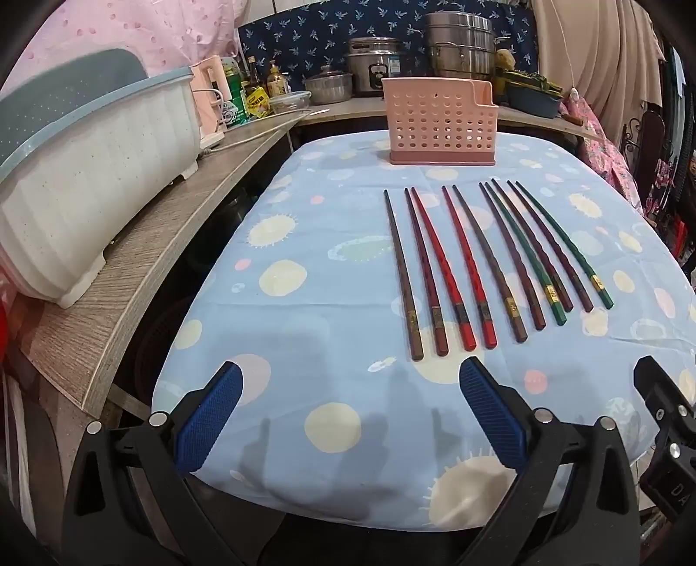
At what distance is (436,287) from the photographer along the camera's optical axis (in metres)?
0.220

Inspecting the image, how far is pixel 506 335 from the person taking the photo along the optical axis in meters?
0.175

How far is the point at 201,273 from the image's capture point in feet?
1.871

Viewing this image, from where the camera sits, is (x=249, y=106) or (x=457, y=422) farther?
(x=249, y=106)

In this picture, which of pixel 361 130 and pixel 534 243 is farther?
pixel 361 130

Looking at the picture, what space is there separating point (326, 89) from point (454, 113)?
2.220 ft

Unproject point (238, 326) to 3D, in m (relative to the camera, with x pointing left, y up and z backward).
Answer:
(0.098, -0.039, -0.220)

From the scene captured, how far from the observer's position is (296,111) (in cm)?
64.9

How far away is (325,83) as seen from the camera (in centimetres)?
76.7

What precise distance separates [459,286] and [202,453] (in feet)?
0.705

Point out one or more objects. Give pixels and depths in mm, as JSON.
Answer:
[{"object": "pink perforated holder", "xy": [440, 124], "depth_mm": 347}]

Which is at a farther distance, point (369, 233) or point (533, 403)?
point (369, 233)

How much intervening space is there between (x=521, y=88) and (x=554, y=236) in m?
0.794

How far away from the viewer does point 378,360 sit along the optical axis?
0.182 m

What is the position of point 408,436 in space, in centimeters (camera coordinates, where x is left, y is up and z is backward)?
(-3.6, -9.3, -14.1)

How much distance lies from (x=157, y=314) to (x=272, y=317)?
1.627ft

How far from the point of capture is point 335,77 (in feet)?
2.471

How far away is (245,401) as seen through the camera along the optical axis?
0.557 feet
